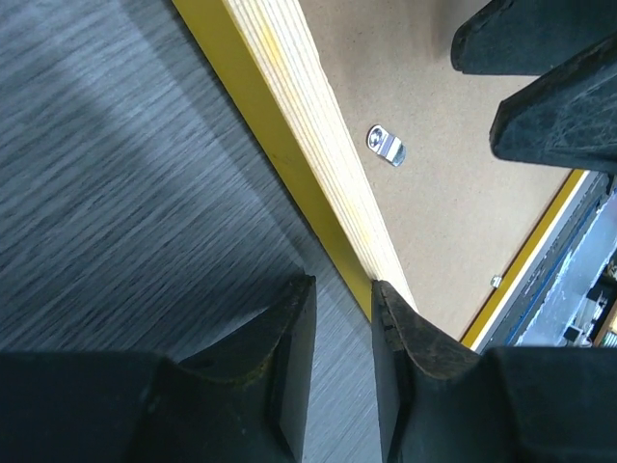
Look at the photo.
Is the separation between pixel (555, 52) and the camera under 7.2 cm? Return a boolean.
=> False
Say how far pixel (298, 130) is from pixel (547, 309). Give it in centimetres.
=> Roughly 57.7 cm in a straight line.
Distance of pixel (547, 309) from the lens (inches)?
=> It's 21.7 in away.
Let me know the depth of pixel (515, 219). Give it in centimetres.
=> It's 29.2 cm away.
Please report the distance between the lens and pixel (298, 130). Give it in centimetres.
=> Maybe 10.0 cm.
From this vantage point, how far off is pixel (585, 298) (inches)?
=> I'd say 33.3 in.
